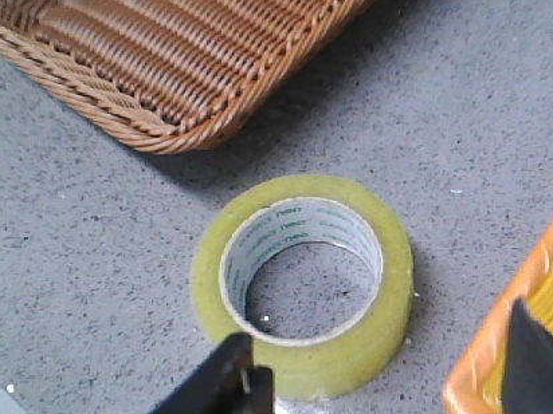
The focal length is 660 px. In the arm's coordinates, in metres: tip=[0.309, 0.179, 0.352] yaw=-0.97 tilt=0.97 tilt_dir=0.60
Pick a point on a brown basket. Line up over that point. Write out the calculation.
Brown basket: at (161, 8)
Spot straight below the gripper: below the picture
Error right in the picture: about -0.154 m
Error up in the picture: about 0.340 m
Picture right, in the arm's axes = (cos(yaw), sin(yaw)) = (cos(-0.97), sin(-0.97)) = (0.565, -0.825)
Picture up, in the arm's axes = (-sin(yaw), cos(yaw)) = (0.825, 0.565)
Move = error right * picture right + error up * picture up = -0.154 * (0.565, -0.825) + 0.340 * (0.825, 0.565) = (0.193, 0.319) m
Goal = tip + move = (0.309, 0.179) + (0.193, 0.319) = (0.502, 0.498) m
Distance to move = sqrt(0.193^2 + 0.319^2) = 0.373 m
Lined up already (within 0.02 m)? 0.373 >= 0.02, so no
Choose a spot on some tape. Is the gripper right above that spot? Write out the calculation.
Tape: at (283, 213)
Spot straight below the gripper: below the picture
Error right in the picture: about -0.056 m
Error up in the picture: about 0.156 m
Picture right, in the arm's axes = (cos(yaw), sin(yaw)) = (cos(-0.97), sin(-0.97)) = (0.565, -0.825)
Picture up, in the arm's axes = (-sin(yaw), cos(yaw)) = (0.825, 0.565)
Move = error right * picture right + error up * picture up = -0.056 * (0.565, -0.825) + 0.156 * (0.825, 0.565) = (0.097, 0.134) m
Goal = tip + move = (0.309, 0.179) + (0.097, 0.134) = (0.406, 0.313) m
Distance to move = sqrt(0.097^2 + 0.134^2) = 0.165 m
Lined up (within 0.02 m)? 0.165 >= 0.02, so no
